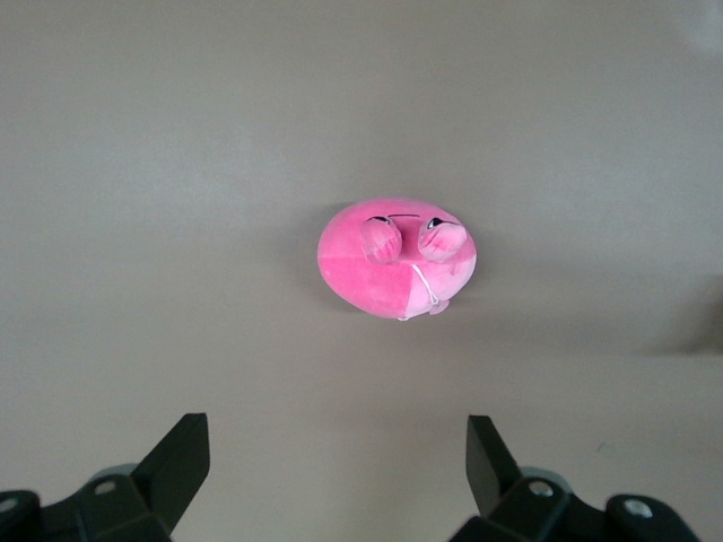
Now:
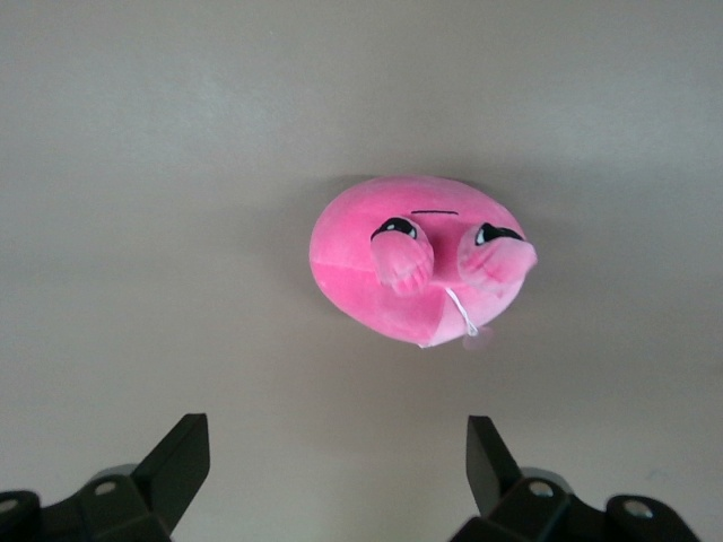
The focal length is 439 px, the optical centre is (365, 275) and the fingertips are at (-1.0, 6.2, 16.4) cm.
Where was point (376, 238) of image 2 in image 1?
[363, 225]
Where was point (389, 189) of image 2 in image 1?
[373, 203]
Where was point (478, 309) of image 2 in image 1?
[437, 283]
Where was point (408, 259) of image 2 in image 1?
[383, 234]
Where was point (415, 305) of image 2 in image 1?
[392, 280]
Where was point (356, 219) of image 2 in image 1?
[350, 223]
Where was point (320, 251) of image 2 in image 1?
[325, 248]
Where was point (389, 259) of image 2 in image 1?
[371, 235]
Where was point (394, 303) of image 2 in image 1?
[378, 279]
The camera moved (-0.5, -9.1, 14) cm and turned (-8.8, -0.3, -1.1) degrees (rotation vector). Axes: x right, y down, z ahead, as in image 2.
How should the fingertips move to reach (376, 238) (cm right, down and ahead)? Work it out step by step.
Match in image 1: (363, 225)
Lens distortion: small
Corrected for the turn = (363, 225) rotated by (8.8, 0.3, 1.1) degrees = (367, 155)
Parallax in y = 155 - 238 = -83 px
Pixels from centre = 155 - 275 = -120 px
Depth = (focal length * move down - pixels from centre * move ahead) / parallax = (439 * (-9.1) - (-120) * 14) / (-83) = (-3994.9 - (-1680)) / (-83) = -2314.9 / (-83) = 27.9 cm
Right of the camera = (x - centre x) * depth / focal length = (376 - 365) * 27.9 / 439 = 0.7 cm
Down from the camera = (y - centre y) * depth / focal length = (238 - 275) * 27.9 / 439 = -2.4 cm
From the fingertips = (right, down, depth) - fingertips = (0.7, -2.4, 27.9) - (-1.0, 6.2, 16.4) = (1.7, -8.6, 11.5) cm
Would closing now pinch that exact spot? no
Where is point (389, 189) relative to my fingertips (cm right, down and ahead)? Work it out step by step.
Match in image 1: (373, 203)
Lens distortion: small
Corrected for the turn = (373, 203) rotated by (8.8, 0.3, 1.1) degrees = (378, 132)
Parallax in y = 132 - 189 = -57 px
Pixels from centre = 132 - 275 = -143 px
Depth = (focal length * move down - pixels from centre * move ahead) / parallax = (439 * (-9.1) - (-143) * 14) / (-57) = (-3994.9 - (-2002)) / (-57) = -1992.9 / (-57) = 35.0 cm
Right of the camera = (x - centre x) * depth / focal length = (389 - 365) * 35.0 / 439 = 1.9 cm
Down from the camera = (y - centre y) * depth / focal length = (189 - 275) * 35.0 / 439 = -6.9 cm
From the fingertips = (right, down, depth) - fingertips = (1.9, -6.9, 35.0) - (-1.0, 6.2, 16.4) = (2.9, -13.1, 18.6) cm
Would closing now pinch that exact spot? no
